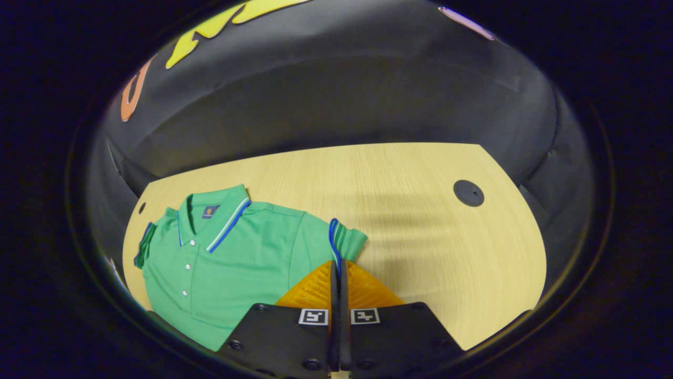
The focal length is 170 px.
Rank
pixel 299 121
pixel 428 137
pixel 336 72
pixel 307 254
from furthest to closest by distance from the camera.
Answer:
pixel 428 137, pixel 299 121, pixel 336 72, pixel 307 254

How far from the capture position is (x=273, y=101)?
231 mm

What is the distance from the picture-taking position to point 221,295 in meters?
0.128

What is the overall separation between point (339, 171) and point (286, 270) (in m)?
0.177

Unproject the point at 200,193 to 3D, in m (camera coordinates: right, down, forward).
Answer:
(-0.270, -0.001, 0.254)

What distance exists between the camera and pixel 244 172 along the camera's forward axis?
289mm

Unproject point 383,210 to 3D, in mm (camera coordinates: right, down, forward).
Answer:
(57, 24, 201)

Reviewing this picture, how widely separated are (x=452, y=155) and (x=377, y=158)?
0.511 feet

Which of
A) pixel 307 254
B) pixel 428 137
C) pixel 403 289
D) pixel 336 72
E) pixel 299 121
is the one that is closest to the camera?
pixel 403 289

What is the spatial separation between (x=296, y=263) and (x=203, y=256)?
5.84 inches

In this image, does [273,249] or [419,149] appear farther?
[419,149]

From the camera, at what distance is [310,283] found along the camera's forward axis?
0.100 metres

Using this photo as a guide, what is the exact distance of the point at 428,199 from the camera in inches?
7.91

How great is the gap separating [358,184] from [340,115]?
0.480 feet

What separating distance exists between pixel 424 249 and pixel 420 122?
26.1 centimetres

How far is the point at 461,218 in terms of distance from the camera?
172mm

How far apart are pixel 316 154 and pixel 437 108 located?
0.256 metres

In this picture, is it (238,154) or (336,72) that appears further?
(238,154)

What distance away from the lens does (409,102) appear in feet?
0.779

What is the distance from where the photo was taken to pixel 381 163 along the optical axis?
26.1 centimetres

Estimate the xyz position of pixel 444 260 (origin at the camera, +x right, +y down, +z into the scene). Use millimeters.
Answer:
(116, 81, 141)

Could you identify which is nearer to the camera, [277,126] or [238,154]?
[277,126]

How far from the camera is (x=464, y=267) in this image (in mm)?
128
